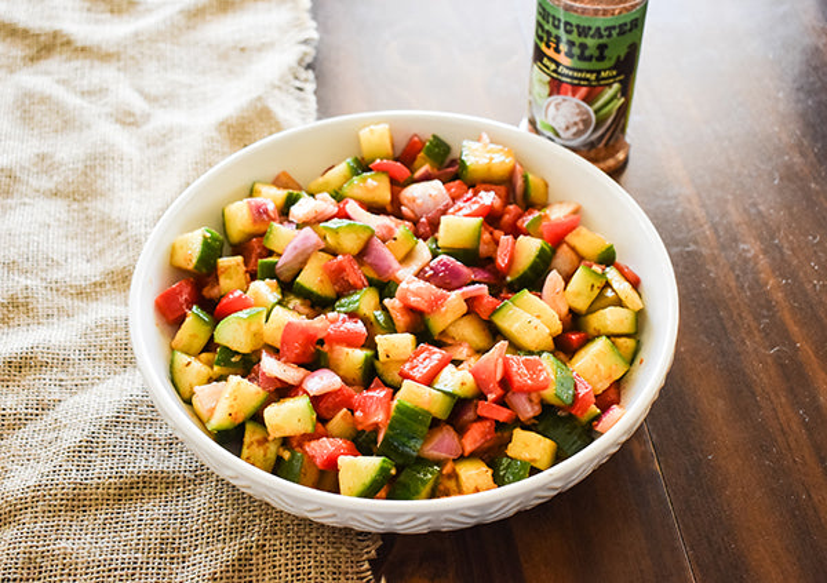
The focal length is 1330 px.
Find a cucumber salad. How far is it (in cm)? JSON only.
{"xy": [403, 323], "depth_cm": 58.7}
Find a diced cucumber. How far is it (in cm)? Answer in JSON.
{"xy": [521, 328], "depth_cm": 57.9}
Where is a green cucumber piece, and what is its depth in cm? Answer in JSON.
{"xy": [404, 432], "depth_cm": 54.5}
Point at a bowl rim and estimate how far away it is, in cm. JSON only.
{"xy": [397, 506], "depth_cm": 52.2}
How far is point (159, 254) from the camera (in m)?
0.613
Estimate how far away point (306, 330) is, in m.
0.575
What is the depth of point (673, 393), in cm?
63.0
